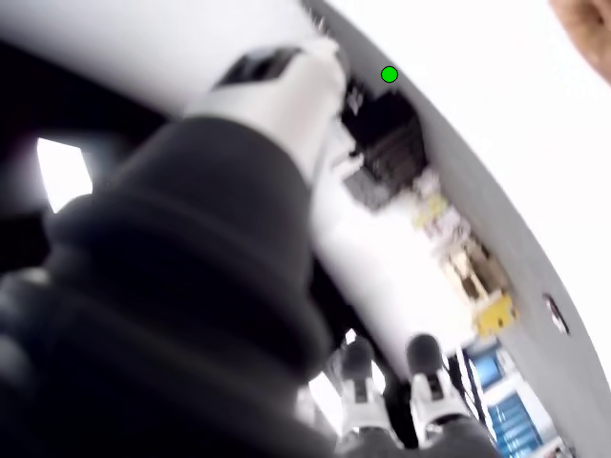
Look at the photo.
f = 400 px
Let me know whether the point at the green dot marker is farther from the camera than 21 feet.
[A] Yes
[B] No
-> B
